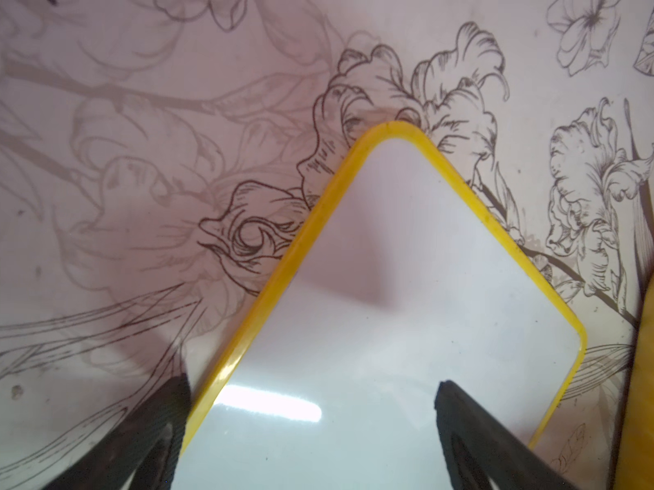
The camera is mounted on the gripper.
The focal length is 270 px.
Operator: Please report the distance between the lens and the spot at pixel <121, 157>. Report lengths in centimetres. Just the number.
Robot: 7.4
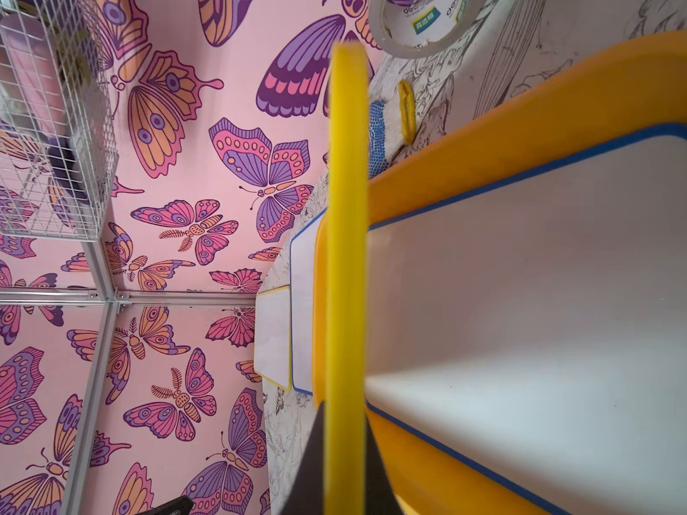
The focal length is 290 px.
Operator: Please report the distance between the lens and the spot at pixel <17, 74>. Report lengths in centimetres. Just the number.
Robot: 20.6
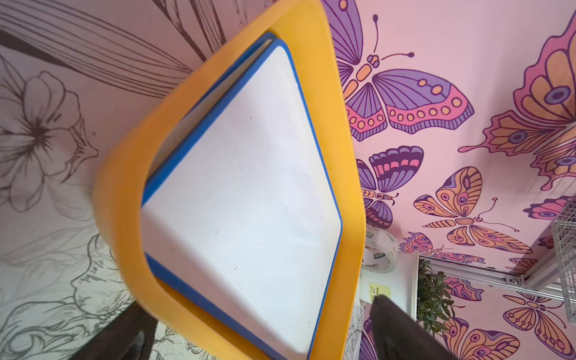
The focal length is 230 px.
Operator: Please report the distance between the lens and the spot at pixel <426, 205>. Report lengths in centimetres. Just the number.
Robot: 57.2
